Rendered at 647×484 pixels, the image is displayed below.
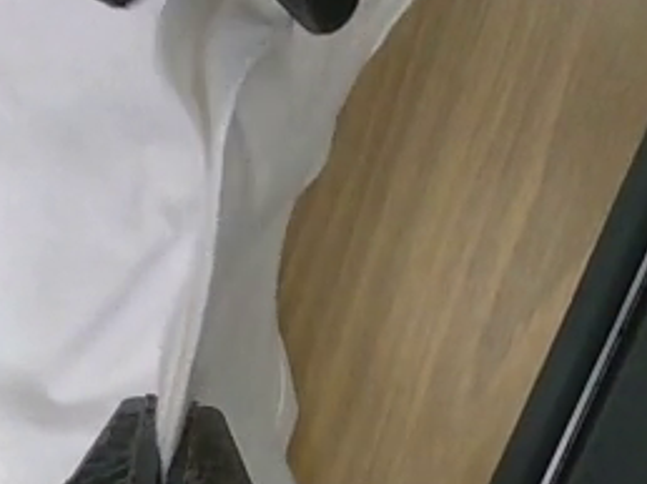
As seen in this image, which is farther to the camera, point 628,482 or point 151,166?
point 628,482

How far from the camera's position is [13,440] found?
0.331 meters

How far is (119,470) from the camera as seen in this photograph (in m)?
0.107

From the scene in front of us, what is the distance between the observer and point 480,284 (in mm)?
331

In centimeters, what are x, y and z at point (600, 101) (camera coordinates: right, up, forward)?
(8.6, 4.3, 32.2)

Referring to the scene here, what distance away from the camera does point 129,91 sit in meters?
0.317

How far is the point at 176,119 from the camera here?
1.046 feet

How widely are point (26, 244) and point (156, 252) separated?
4.5 centimetres

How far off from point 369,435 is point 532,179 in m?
0.101

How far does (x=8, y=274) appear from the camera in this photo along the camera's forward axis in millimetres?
326

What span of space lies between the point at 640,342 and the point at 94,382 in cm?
18.3

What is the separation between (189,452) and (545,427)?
0.810 ft

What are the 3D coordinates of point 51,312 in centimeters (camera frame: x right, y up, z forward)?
(-9.3, -2.4, 32.8)

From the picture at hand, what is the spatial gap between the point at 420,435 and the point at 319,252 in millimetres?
72

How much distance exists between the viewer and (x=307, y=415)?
0.338 metres

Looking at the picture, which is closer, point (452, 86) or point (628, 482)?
point (452, 86)

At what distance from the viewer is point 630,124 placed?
32.3 cm

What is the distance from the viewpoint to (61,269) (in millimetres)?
326

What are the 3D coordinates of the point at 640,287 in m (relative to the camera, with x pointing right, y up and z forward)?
(0.102, -0.015, 0.333)

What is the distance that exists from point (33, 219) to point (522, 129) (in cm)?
16.2
